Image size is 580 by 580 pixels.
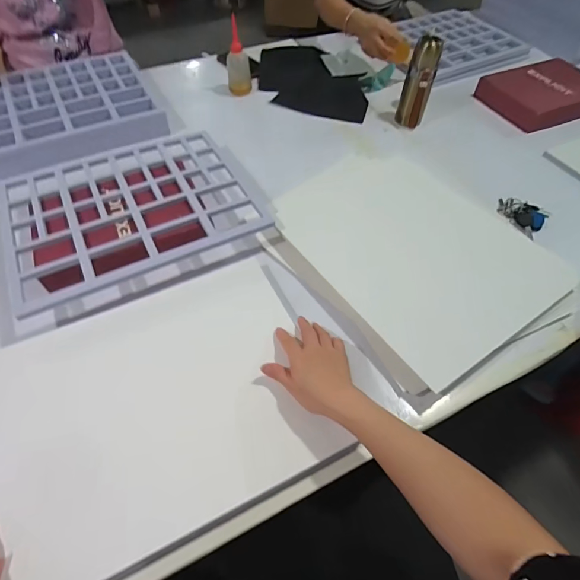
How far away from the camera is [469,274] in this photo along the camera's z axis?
32.86 inches

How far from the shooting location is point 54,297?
566 millimetres

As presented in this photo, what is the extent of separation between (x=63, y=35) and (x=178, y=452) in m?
1.264

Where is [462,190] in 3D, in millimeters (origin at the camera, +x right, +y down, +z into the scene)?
(403, -234, 878)

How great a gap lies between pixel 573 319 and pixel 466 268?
0.798 ft

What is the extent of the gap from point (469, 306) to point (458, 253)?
0.398 ft

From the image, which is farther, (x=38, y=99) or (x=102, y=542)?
(x=38, y=99)

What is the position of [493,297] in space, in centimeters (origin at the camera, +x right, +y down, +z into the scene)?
(43.1, 1.6, 79.3)

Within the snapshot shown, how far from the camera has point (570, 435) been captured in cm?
119.2

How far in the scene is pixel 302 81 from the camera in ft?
3.873

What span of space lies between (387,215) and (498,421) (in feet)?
2.891

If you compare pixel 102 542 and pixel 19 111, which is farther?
pixel 19 111

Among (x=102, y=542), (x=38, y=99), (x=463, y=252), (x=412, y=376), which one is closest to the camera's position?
(x=102, y=542)

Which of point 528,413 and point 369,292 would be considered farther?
point 528,413

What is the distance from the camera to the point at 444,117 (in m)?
1.013

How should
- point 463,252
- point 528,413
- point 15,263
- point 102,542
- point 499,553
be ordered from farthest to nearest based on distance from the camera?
point 528,413 → point 463,252 → point 15,263 → point 102,542 → point 499,553

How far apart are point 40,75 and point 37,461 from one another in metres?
1.054

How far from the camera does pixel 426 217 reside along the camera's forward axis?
0.894m

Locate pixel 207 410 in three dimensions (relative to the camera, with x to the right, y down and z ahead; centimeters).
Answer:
(-11.1, 16.2, 50.6)

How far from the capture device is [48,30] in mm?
1089

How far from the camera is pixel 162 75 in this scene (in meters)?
1.168

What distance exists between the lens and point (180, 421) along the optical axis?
1.647ft

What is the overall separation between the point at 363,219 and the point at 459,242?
0.239 metres
